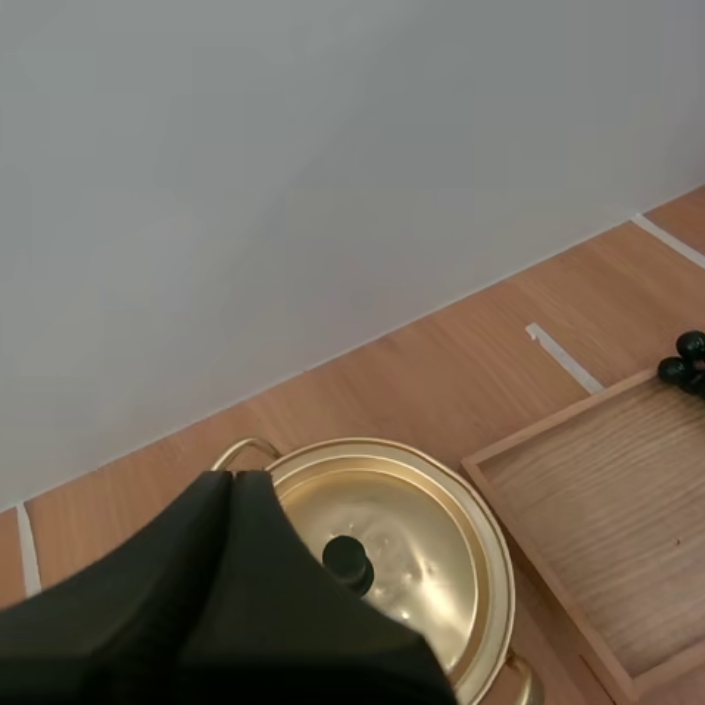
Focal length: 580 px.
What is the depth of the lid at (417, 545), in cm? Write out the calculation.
Physical size ≈ 15.0 cm
Endpoints: (316, 444), (508, 637)
Size in the image = √((508 − 316)² + (637 − 444)²) = 272 px
Depth = focal length × physical size / size in the image = 580 × 15.0 / 272 = 32.0 cm
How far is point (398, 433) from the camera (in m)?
0.45
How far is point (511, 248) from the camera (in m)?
0.51
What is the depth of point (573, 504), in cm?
37.8
